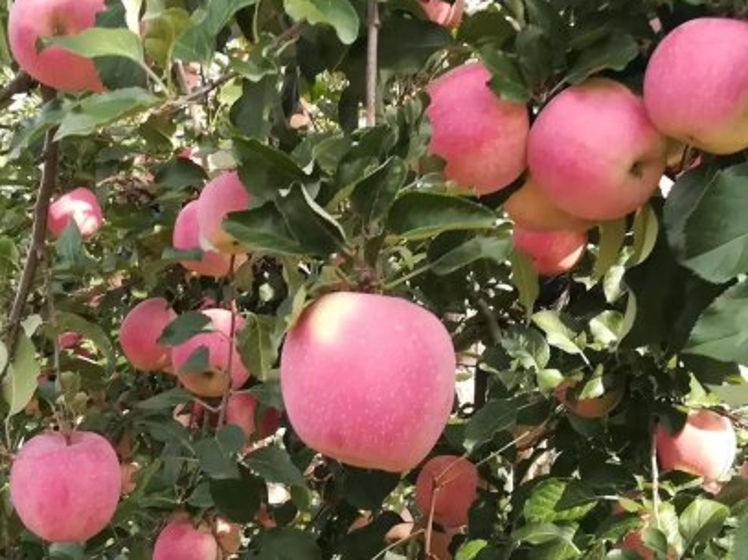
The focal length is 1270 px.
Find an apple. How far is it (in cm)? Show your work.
Position in the image: (368, 380)
Endpoints: (311, 305), (425, 458)
Span in pixels = √((425 - 311)² + (458 - 305)²) = 191 px
Physical span ≈ 9.3 cm
Distance = focal length × physical span / span in pixels = 1270 × 9.3 / 191 = 61.8 cm
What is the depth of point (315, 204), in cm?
56.5
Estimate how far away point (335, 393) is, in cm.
61.6
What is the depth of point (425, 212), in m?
0.580
